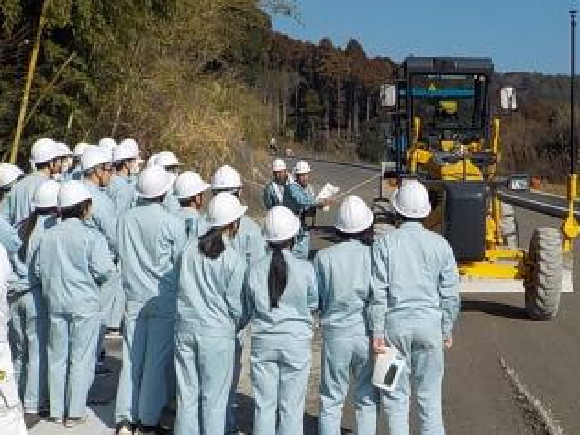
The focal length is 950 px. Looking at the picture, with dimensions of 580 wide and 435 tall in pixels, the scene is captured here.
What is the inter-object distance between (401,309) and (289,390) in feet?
2.51

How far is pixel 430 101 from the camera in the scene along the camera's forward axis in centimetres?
1369

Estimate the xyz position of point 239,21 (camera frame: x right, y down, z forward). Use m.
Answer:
(-1.43, -5.55, 26.48)

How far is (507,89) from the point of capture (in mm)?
12291

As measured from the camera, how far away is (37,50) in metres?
11.5

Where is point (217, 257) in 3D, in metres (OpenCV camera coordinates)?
(-0.42, 0.23, 5.46)

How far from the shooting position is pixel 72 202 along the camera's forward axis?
6.10 metres

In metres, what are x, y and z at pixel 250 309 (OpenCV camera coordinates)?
(-0.23, 0.52, 5.41)

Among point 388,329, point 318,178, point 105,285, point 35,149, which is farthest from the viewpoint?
point 318,178

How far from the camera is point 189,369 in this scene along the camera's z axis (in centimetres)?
549

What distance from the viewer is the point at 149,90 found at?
64.5 ft

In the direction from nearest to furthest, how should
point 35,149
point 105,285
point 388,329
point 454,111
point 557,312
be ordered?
1. point 388,329
2. point 105,285
3. point 35,149
4. point 557,312
5. point 454,111

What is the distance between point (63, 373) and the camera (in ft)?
20.4

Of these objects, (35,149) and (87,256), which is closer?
(87,256)

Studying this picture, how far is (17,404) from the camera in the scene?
4832 millimetres

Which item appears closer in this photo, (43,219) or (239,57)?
(43,219)

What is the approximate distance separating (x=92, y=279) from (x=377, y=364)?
205 centimetres

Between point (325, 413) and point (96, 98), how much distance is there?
375 inches

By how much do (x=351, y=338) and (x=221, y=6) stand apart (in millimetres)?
19152

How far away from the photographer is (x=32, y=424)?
623 cm

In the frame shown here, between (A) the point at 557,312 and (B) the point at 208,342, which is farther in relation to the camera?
(A) the point at 557,312

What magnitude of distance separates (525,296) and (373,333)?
5.53 m

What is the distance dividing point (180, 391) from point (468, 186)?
18.6 ft
